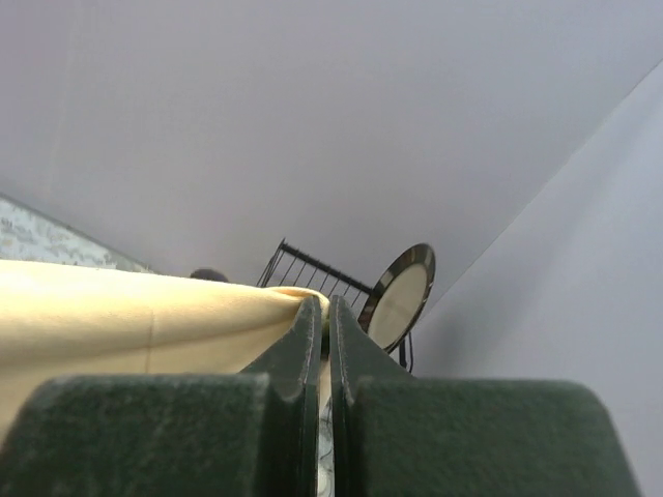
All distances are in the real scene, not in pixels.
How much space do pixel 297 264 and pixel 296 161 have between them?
0.202 m

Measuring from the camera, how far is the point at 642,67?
57.7 cm

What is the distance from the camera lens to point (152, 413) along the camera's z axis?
32mm

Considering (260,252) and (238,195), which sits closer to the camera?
(238,195)

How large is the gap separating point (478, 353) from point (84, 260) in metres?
0.759

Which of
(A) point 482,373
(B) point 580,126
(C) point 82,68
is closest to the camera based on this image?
(A) point 482,373

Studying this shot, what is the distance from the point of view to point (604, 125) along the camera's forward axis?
60.1 cm

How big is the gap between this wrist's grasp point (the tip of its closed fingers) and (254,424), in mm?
117

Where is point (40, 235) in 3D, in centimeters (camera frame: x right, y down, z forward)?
(-58.3, -3.5, 80.7)

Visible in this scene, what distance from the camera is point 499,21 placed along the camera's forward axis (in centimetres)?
58.1

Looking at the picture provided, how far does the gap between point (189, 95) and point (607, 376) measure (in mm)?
720

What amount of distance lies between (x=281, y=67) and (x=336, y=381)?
673mm

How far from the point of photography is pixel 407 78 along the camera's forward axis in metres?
0.637

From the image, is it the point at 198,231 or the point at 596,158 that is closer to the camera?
the point at 596,158

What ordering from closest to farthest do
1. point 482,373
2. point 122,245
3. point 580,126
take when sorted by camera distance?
point 482,373 → point 580,126 → point 122,245

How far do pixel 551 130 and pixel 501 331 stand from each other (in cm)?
32.8

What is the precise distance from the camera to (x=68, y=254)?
80.8 centimetres

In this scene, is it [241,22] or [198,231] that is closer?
[241,22]

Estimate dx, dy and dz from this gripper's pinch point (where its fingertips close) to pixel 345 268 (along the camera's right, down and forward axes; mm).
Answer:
(29, 13, 682)

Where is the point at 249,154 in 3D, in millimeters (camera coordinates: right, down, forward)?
(-151, -179, 740)

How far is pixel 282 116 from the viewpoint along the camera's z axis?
697 mm

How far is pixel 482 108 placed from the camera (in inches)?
25.17

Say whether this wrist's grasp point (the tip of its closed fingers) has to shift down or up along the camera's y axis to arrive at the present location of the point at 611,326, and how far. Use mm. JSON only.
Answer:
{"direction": "down", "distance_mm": 56}

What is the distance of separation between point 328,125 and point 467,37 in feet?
0.818

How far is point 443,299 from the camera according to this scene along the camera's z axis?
2.641ft

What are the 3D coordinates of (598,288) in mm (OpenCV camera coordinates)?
(301, 40, 456)

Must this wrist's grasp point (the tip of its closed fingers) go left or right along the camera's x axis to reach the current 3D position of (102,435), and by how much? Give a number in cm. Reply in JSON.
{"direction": "left", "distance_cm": 1.6}
